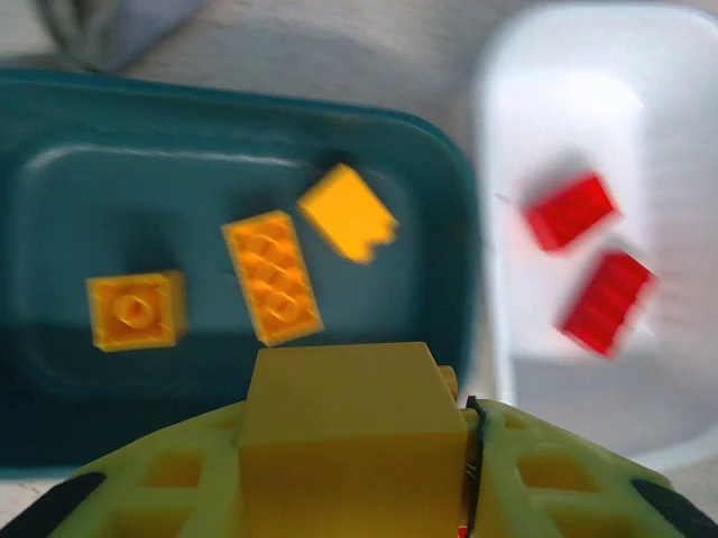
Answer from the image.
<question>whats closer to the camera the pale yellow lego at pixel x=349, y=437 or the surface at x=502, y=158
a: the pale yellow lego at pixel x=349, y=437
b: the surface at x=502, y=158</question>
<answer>a</answer>
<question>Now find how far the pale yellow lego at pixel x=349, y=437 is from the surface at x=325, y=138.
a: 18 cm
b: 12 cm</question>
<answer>a</answer>
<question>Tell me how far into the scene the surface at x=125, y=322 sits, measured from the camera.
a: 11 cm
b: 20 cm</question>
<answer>b</answer>
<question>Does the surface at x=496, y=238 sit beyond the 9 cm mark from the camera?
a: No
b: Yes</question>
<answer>b</answer>
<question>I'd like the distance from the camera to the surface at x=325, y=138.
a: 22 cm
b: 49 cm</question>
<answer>a</answer>
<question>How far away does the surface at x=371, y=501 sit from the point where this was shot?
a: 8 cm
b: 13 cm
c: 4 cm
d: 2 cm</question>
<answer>a</answer>
